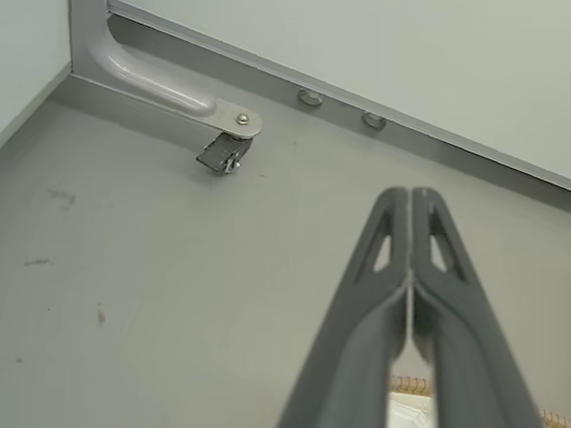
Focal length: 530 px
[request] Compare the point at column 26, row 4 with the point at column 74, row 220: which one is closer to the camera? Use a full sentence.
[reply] Looking at the point at column 26, row 4 and the point at column 74, row 220, the camera sits closer to the point at column 26, row 4.
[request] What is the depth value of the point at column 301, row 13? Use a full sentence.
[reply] The z-distance from the camera to the point at column 301, row 13 is 25.2 inches.
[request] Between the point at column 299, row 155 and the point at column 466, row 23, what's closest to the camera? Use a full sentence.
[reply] Of the point at column 299, row 155 and the point at column 466, row 23, the one in front from the camera's view is the point at column 466, row 23.
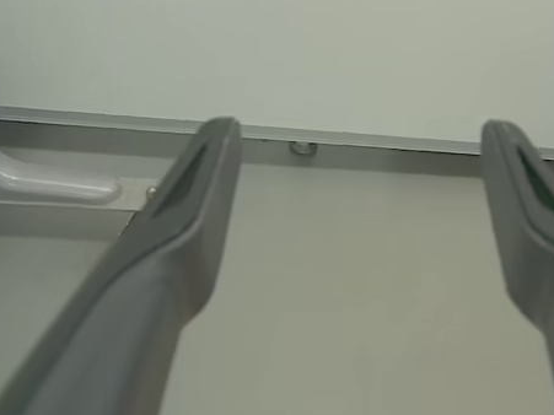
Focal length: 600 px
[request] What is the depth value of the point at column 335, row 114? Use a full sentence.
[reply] The z-distance from the camera to the point at column 335, row 114 is 29.0 inches.
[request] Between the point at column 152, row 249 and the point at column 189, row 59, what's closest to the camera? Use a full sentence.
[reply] Of the point at column 152, row 249 and the point at column 189, row 59, the one in front from the camera's view is the point at column 152, row 249.
